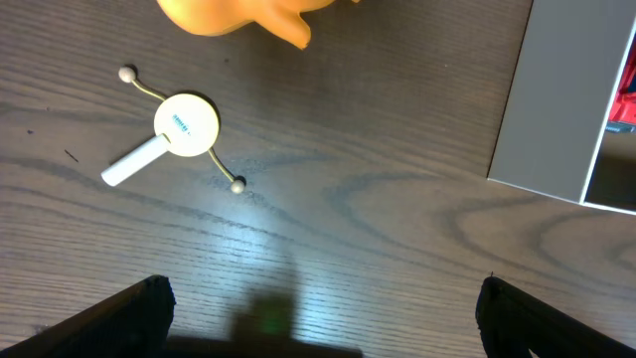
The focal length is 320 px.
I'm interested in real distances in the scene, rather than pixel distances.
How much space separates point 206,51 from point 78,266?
215mm

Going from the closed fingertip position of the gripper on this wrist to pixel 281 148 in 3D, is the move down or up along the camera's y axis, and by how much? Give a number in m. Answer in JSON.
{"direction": "up", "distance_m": 0.060}

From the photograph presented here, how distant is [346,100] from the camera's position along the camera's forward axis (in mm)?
279

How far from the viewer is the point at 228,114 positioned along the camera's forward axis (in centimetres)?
27.0

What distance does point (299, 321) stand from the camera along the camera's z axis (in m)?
0.31

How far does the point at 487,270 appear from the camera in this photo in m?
0.32

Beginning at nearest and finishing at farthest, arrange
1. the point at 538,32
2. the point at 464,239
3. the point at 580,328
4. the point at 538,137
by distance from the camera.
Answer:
the point at 580,328 < the point at 538,137 < the point at 538,32 < the point at 464,239

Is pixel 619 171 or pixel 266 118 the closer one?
pixel 266 118

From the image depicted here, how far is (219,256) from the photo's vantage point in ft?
0.95

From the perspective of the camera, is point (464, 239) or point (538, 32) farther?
point (464, 239)

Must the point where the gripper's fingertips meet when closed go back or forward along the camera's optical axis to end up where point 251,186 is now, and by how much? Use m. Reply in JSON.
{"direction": "forward", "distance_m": 0.188}

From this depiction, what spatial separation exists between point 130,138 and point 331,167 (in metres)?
0.17

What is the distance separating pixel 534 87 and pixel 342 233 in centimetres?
20.2

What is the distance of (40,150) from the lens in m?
0.26

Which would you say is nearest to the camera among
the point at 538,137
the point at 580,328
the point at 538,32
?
the point at 580,328

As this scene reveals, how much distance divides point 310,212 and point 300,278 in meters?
0.07

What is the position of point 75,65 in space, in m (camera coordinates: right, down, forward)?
(-0.193, -0.090, 0.251)

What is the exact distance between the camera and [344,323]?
0.32 meters

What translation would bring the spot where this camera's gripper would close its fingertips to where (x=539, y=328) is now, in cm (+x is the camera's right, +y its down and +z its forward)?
(4.8, -0.2, -2.7)

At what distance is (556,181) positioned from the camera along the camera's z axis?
0.22 m

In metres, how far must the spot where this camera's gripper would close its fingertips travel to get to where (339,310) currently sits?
0.24

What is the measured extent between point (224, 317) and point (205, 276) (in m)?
0.04

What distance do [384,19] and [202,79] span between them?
16.0cm

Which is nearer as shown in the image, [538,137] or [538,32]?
[538,137]

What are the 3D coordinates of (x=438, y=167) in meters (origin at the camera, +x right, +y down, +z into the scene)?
(0.110, -0.011, 0.299)

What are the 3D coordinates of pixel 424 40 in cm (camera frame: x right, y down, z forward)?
(9.1, -12.0, 27.8)

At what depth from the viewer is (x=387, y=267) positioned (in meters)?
0.31
